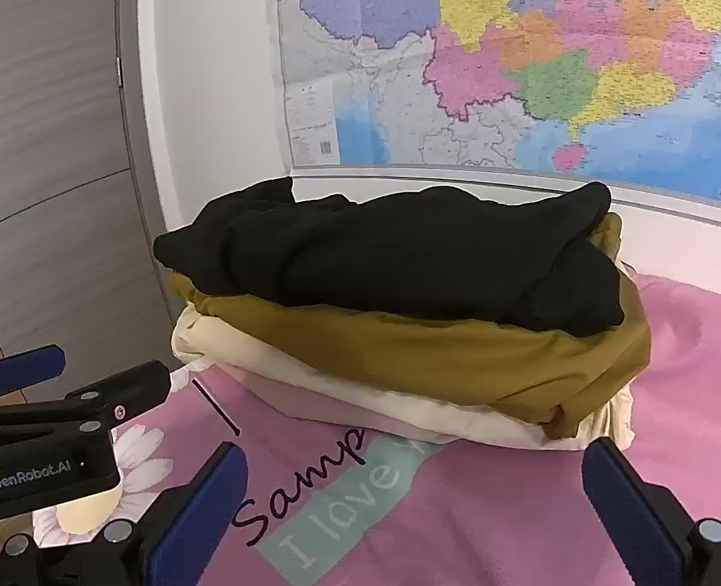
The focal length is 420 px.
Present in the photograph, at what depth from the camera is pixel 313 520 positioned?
0.241m

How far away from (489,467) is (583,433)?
0.230 feet

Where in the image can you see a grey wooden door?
(40, 133)

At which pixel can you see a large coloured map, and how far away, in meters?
(579,32), 0.300 meters

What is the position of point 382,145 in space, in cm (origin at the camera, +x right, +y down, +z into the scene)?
(2.6, -20.4, 54.9)

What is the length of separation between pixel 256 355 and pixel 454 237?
0.203 m

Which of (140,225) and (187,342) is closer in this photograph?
(187,342)

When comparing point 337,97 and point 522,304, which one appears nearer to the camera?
point 522,304

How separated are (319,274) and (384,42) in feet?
1.252

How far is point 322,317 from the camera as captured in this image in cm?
28.2

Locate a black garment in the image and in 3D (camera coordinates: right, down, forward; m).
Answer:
[397,254], at (0.022, -0.023, 0.248)

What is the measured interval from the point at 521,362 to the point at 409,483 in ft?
0.378

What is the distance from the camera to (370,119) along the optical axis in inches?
21.53

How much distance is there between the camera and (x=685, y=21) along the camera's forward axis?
21.7cm

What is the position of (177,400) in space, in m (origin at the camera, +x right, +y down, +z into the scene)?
(-0.190, 0.105, 0.386)

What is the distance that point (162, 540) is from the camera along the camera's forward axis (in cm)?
6.3

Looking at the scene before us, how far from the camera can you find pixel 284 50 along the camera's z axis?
2.037 ft

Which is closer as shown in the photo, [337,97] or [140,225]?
[337,97]

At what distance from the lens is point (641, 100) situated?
0.287 meters

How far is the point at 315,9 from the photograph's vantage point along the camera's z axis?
0.532 meters
